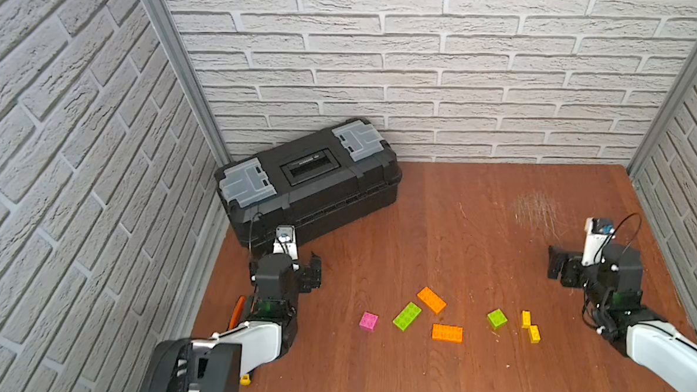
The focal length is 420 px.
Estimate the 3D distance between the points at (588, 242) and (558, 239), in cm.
28.4
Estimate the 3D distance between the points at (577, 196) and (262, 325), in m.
0.893
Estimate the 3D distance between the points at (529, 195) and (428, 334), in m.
0.496
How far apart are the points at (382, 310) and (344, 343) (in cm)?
10.8
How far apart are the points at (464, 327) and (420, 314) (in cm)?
10.2
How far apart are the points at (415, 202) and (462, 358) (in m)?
0.434
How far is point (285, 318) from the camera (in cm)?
70.8
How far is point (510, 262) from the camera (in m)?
1.046
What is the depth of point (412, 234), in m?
1.097
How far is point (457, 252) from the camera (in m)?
1.048
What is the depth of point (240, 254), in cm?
104.6
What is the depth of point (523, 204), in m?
1.154
